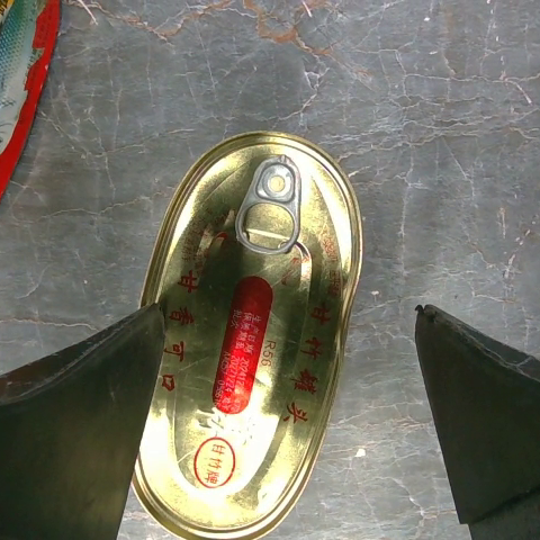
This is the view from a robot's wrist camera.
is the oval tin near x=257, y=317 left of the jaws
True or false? true
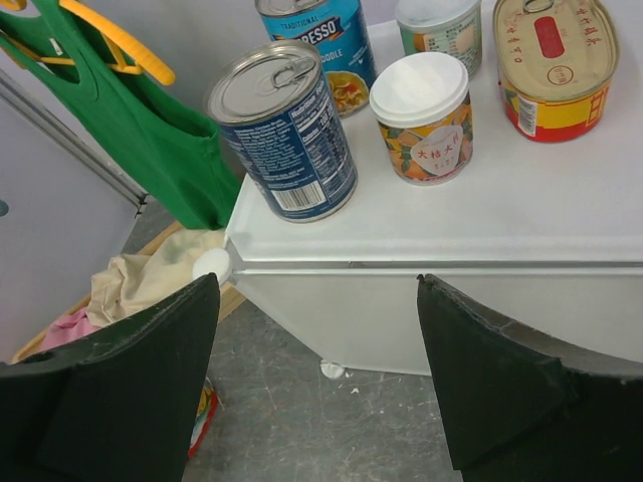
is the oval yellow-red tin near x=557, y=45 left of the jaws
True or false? false
